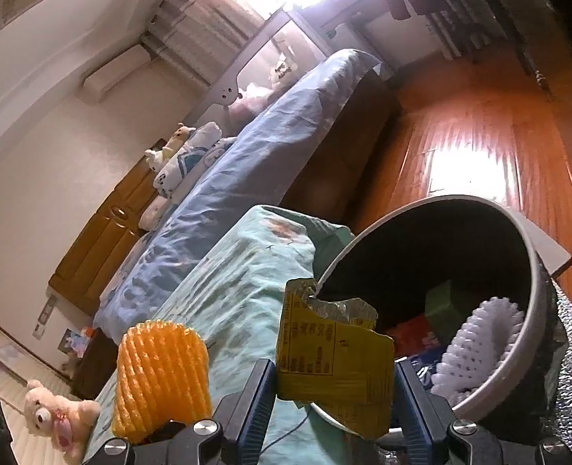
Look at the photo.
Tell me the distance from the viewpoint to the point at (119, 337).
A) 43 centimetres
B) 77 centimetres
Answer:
B
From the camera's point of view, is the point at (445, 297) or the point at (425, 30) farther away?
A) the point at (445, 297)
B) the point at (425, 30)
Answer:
B
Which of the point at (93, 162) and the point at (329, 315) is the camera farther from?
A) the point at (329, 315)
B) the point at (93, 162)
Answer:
B
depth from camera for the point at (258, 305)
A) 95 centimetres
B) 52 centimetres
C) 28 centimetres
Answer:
C
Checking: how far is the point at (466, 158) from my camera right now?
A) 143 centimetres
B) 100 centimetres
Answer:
B
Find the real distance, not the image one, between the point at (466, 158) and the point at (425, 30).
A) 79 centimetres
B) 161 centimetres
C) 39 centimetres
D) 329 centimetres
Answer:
B
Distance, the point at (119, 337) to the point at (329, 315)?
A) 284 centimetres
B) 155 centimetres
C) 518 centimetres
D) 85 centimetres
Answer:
D
